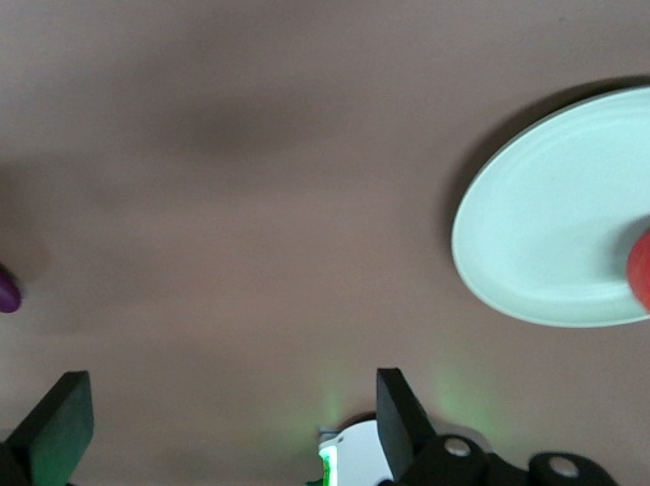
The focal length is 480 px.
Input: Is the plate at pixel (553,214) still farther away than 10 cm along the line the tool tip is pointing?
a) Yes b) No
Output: a) Yes
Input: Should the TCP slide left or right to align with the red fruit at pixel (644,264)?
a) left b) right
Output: b) right
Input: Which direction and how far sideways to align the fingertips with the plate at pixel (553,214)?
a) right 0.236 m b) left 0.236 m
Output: a) right 0.236 m
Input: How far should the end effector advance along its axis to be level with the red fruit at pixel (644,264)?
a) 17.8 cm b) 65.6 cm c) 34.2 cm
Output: a) 17.8 cm
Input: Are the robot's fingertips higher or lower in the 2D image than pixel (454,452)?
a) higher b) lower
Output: a) higher
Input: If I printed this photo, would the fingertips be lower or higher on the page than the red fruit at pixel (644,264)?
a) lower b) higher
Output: a) lower
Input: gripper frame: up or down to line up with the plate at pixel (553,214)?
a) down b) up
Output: b) up
